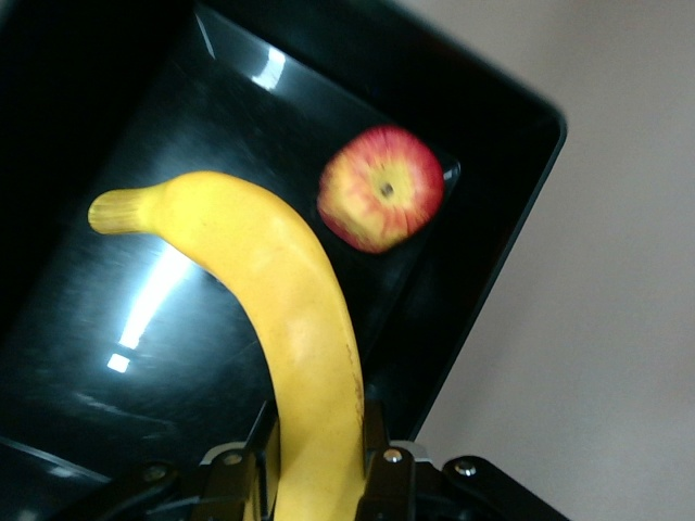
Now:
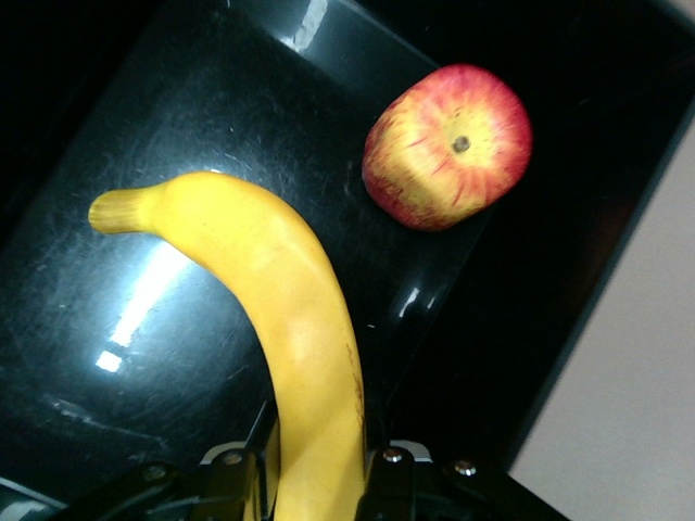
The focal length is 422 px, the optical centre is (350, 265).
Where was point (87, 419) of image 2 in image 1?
[108, 408]
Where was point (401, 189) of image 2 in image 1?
[344, 223]
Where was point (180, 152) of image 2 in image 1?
hidden
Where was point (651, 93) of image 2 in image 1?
[529, 147]
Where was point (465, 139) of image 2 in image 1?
[389, 186]
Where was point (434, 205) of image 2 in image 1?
[368, 236]
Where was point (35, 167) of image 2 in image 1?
[60, 213]
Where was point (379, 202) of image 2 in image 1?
[333, 230]
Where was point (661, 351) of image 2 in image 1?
[581, 339]
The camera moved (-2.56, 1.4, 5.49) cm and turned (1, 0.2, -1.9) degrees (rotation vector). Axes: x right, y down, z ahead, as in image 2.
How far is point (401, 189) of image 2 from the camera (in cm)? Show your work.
Match in image 1: (344, 223)
Lens distortion: small
With the camera's turn undone = (344, 223) rotated by (-1, -0.2, 1.9) degrees = (344, 230)
Shift in x = 344 - 401 = -57 px
Pixels from centre = 344 - 350 = -6 px
Depth = (focal length × move right - pixels from centre × move ahead) / shift = (422 × (-2.56) - (-6) × 5.49) / (-57) = (-1080.32 - (-32.94)) / (-57) = -1047.38 / (-57) = 18.4 cm
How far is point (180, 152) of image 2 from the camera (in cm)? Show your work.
Match in image 1: hidden, so can't triangulate
Depth by eye ≈ 21.5 cm
